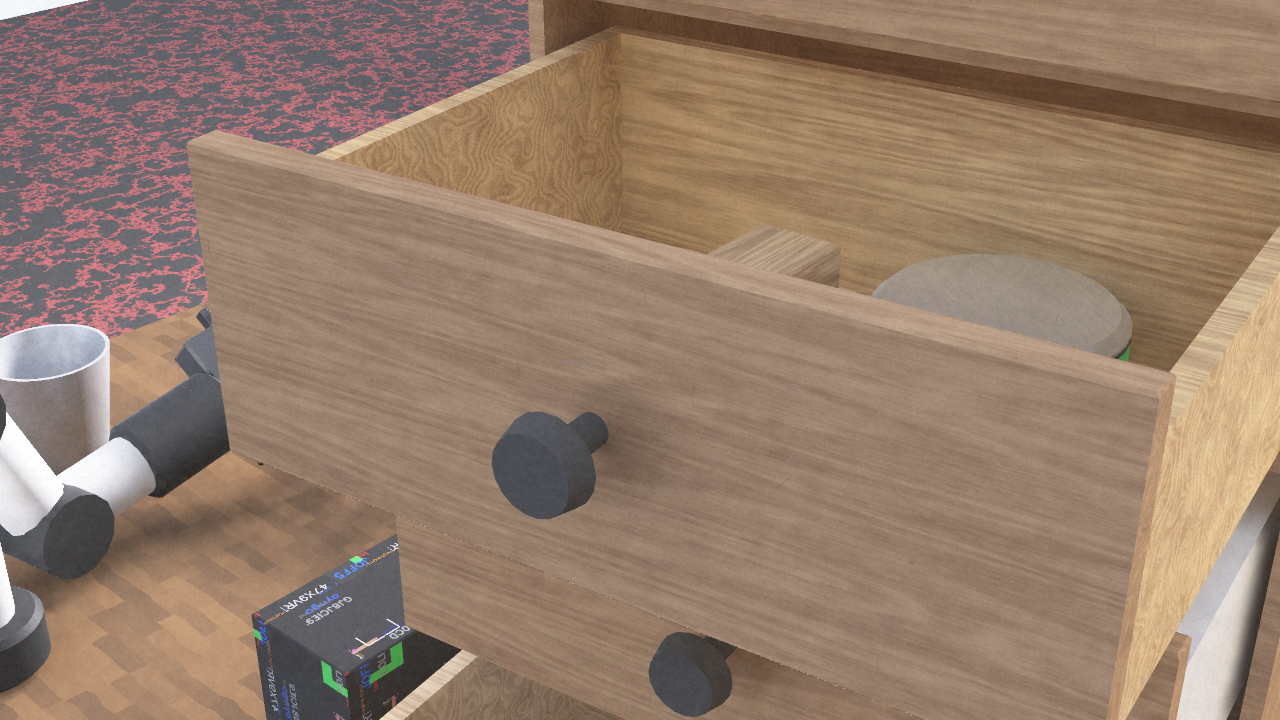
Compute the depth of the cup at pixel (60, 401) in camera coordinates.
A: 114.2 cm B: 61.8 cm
A
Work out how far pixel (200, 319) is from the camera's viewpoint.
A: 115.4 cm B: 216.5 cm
A
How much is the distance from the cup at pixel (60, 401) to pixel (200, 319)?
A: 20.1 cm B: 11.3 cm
B
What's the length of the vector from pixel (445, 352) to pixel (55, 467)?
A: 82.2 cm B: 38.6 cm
A
